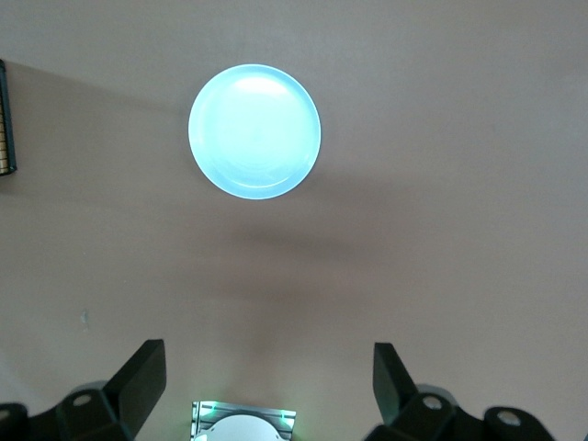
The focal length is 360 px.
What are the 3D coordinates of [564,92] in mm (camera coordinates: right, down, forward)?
(379, -183, 497)

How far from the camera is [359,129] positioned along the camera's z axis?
1.682ft

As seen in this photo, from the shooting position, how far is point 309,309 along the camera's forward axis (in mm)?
604

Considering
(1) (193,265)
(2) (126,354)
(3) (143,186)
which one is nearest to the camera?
(3) (143,186)

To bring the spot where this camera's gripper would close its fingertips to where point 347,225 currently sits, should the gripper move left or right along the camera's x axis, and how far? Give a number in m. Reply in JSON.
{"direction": "right", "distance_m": 0.091}

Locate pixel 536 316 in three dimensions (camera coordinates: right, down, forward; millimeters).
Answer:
(416, 164, 611)

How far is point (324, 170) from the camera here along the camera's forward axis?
0.531 meters

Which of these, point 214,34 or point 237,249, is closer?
point 214,34

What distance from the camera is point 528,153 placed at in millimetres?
524

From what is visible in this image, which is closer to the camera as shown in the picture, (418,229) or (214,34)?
(214,34)

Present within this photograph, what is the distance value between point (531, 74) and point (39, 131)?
70.4cm

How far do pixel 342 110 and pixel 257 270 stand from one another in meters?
0.280

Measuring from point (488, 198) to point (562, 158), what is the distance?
0.119 meters

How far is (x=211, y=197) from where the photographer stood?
54.4 cm

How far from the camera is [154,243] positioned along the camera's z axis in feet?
1.855

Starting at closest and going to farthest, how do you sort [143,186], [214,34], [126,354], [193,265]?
1. [214,34]
2. [143,186]
3. [193,265]
4. [126,354]

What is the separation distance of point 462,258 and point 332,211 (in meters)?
0.230

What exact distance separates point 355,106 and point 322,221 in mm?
178

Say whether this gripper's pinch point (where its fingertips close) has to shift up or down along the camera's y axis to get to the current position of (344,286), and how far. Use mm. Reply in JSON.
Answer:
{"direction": "down", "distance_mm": 47}

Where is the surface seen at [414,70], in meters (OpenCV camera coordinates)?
(0.163, -0.209, 0.488)

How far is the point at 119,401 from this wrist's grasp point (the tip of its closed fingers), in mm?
69

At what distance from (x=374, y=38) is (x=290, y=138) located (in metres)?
0.174

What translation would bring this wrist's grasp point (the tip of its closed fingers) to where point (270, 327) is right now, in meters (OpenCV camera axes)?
(-0.034, 0.123, 0.451)

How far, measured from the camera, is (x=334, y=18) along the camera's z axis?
0.468m

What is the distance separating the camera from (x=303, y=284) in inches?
23.20

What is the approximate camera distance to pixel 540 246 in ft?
1.871

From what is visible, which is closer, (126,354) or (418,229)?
(418,229)
